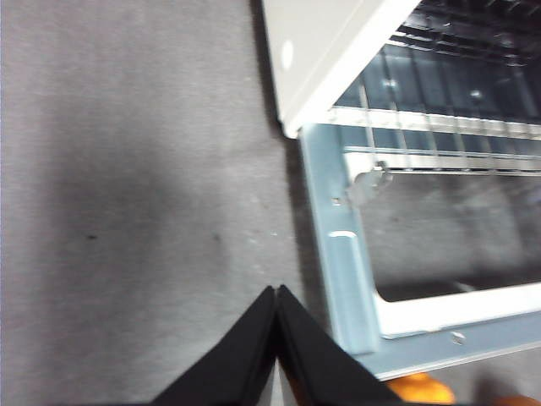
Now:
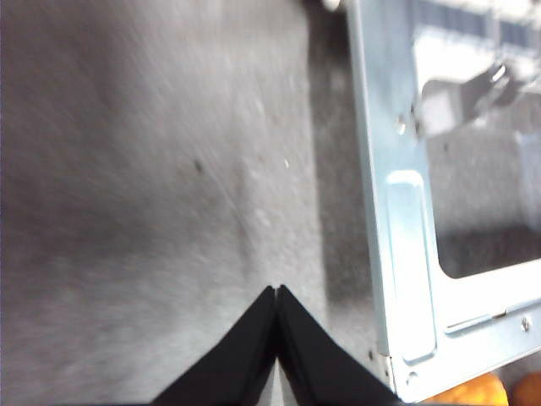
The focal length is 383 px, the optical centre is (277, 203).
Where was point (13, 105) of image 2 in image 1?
[113, 207]
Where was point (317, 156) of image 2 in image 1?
[296, 228]
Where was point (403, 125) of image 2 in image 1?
[339, 202]
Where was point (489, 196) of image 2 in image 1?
[439, 254]
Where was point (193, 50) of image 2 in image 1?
[213, 170]
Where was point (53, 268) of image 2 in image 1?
[131, 298]
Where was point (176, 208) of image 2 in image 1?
[202, 263]
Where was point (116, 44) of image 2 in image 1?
[169, 171]
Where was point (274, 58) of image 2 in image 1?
[263, 170]
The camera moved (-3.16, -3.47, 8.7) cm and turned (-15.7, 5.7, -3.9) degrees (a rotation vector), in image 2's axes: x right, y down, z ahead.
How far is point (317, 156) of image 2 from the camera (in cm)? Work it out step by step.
In image 1: (296, 228)
Lens distortion: small
With the camera's turn undone = (296, 228) rotated by (15.7, -5.7, 3.9) degrees = (260, 122)
Parallax in x = 260 - 317 = -57 px
Pixels from centre = 260 - 277 = -17 px
Depth = (focal length * move right - pixels from centre * move ahead) / parallax = (383 * (-3.16) - (-17) * 8.7) / (-57) = (-1210.28 - (-147.9)) / (-57) = -1062.38 / (-57) = 18.6 cm
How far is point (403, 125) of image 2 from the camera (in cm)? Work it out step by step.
In image 1: (339, 202)
Lens distortion: small
With the camera's turn undone = (339, 202) rotated by (15.7, -5.7, 3.9) degrees = (305, 98)
Parallax in x = 305 - 403 = -98 px
Pixels from centre = 305 - 277 = 28 px
Depth = (focal length * move right - pixels from centre * move ahead) / parallax = (383 * (-3.16) - 28 * 8.7) / (-98) = (-1210.28 - 243.6) / (-98) = -1453.88 / (-98) = 14.8 cm
